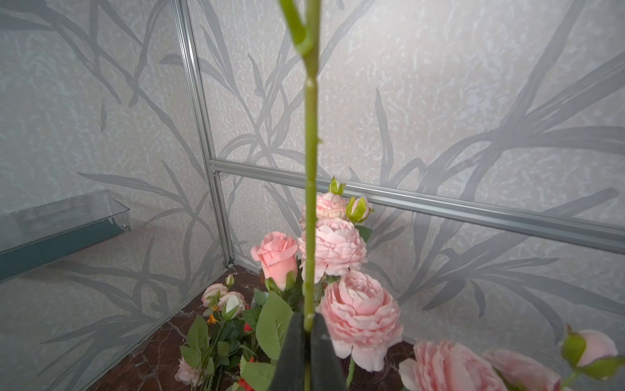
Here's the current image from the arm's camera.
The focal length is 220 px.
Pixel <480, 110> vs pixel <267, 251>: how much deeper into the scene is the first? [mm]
147 millimetres behind.

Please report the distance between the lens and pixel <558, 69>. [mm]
The camera is 328 millimetres from pixel <558, 69>.

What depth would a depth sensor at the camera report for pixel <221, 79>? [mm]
About 660 millimetres.

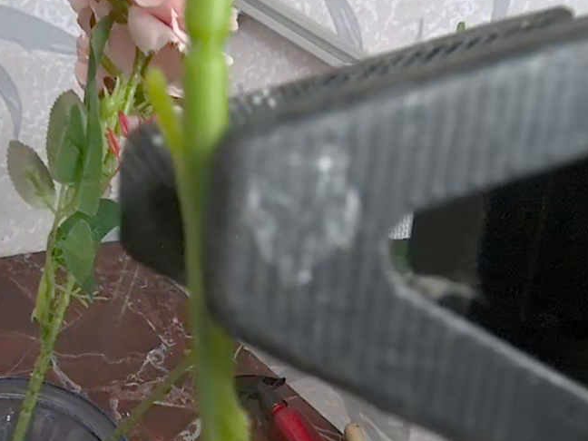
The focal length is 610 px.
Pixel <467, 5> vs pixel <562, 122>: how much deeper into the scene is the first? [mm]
678 millimetres behind.

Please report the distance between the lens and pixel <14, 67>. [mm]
The camera is 702 millimetres from pixel <14, 67>.

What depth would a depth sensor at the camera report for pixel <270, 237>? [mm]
About 49 millimetres.

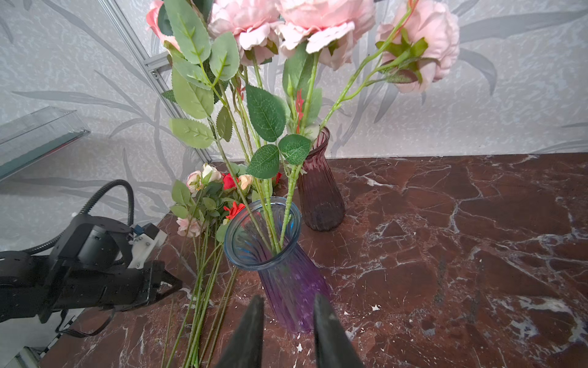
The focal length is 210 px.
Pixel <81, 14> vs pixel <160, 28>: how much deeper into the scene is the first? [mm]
385 millimetres behind.

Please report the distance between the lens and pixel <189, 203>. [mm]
The camera is 566 millimetres from pixel <189, 203>.

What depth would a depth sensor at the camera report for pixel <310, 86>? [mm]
About 190 millimetres.

